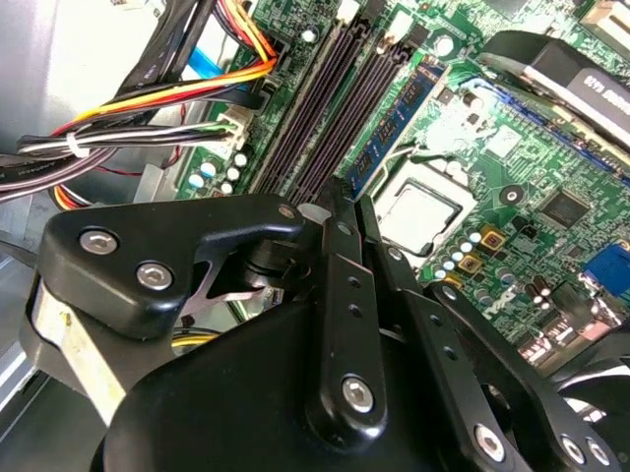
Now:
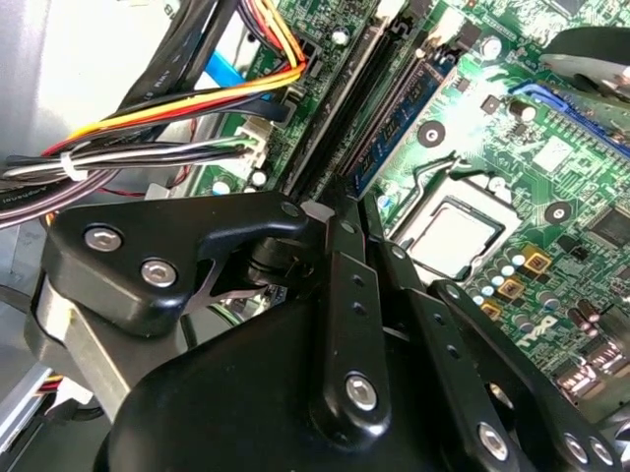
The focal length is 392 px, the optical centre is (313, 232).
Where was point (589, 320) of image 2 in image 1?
[541, 294]
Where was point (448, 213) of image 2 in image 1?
[411, 194]
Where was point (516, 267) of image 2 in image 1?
[474, 245]
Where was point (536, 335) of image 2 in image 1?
[497, 309]
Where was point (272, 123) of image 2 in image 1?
[251, 111]
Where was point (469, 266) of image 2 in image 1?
[431, 243]
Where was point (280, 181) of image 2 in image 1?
[259, 162]
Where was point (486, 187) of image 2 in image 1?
[444, 170]
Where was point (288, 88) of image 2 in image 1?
[265, 80]
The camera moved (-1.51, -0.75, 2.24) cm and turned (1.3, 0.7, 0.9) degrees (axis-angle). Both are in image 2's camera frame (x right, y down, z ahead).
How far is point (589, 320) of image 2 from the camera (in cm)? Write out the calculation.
Same point in image 1: (541, 294)
Lens distortion: small
Without the rotation = (541, 294) rotated by (-1.3, -0.7, -0.9) degrees = (536, 299)
Shift in x = 536 - 589 = -53 px
Pixels from centre = 536 - 313 = 223 px
Depth = (focal length * move right - pixels from centre * move ahead) / shift = (392 * (-1.51) - 223 * 2.24) / (-53) = (-591.92 - 499.52) / (-53) = -1091.44 / (-53) = 20.6 cm
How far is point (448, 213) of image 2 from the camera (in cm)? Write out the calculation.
Same point in image 1: (411, 194)
Lens distortion: small
Without the rotation = (411, 194) rotated by (-1.3, -0.7, -0.9) degrees = (405, 202)
Shift in x = 405 - 448 = -43 px
Pixels from centre = 405 - 313 = 92 px
Depth = (focal length * move right - pixels from centre * move ahead) / shift = (392 * (-1.51) - 92 * 2.24) / (-43) = (-591.92 - 206.08) / (-43) = -798 / (-43) = 18.6 cm
